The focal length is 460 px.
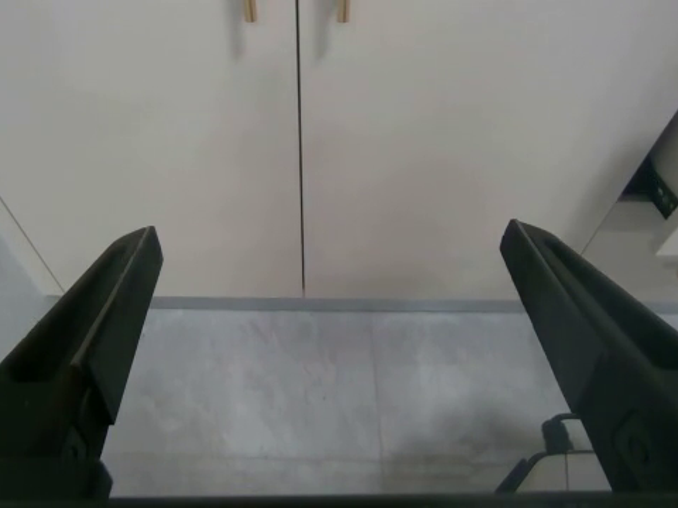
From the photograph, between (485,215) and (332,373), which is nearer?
(485,215)

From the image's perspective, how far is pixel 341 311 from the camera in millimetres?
812

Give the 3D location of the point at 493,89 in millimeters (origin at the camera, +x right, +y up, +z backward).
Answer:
(154, 166, -482)

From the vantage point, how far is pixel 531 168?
1.852 feet

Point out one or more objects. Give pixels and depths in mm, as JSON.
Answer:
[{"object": "cabinet doors", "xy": [301, 141], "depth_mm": 511}]

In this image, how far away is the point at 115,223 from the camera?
574 millimetres

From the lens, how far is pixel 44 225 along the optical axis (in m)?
0.566

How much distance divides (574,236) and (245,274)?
1.508 feet

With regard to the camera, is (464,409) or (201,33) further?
(464,409)

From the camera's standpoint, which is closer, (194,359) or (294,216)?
(294,216)

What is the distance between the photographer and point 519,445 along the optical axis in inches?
27.06

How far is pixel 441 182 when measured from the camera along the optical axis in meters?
0.569

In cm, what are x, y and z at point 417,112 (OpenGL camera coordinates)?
(8.0, 14.8, -49.4)

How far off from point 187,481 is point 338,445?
0.215 metres

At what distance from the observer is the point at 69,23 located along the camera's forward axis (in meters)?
0.395

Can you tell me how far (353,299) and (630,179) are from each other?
40.7 cm

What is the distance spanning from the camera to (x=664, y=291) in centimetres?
76.0

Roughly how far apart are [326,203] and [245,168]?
11.2cm
